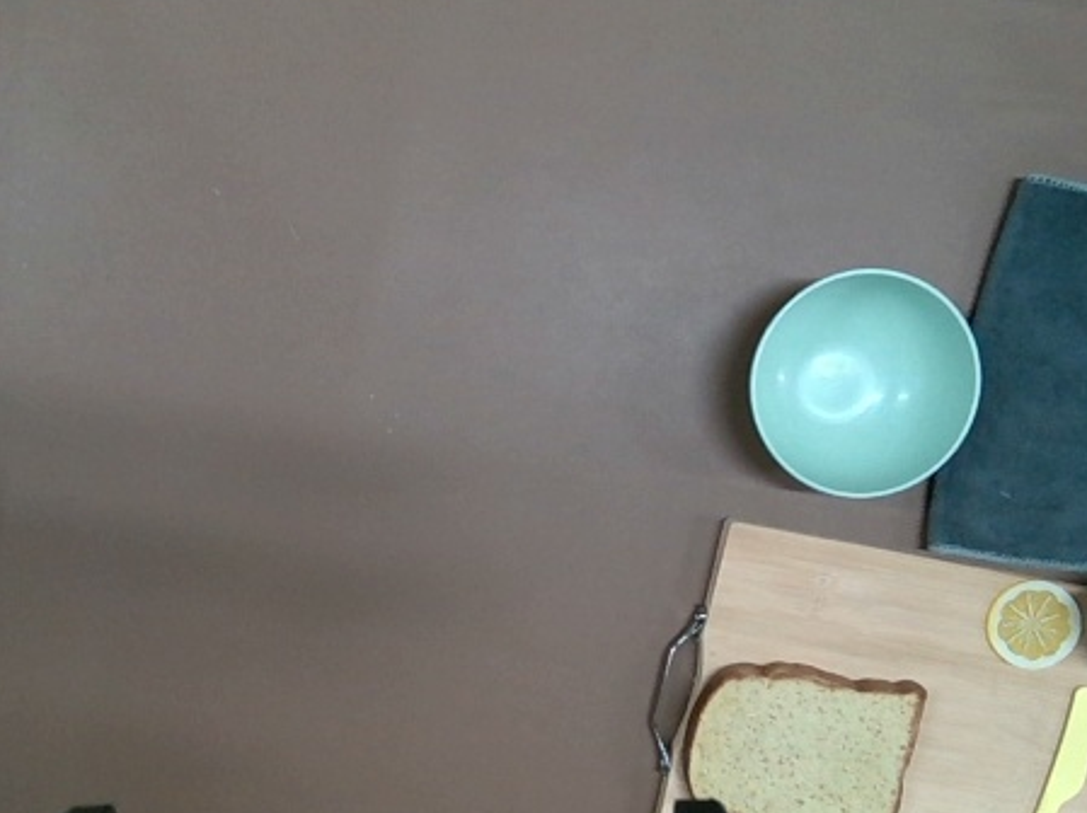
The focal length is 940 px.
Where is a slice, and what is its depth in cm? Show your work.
Position in the image: (807, 756)
Edges: (688, 729), (904, 771)
Size in the image = sqrt((904 - 688)^2 + (771 - 729)^2) = 220 px
Real size: about 14.6 cm
Distance from the camera = focal length * real size / size in the image = 940 * 14.6 / 220 = 62.4 cm
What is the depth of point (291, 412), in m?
0.607
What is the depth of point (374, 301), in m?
0.596
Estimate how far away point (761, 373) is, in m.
0.562
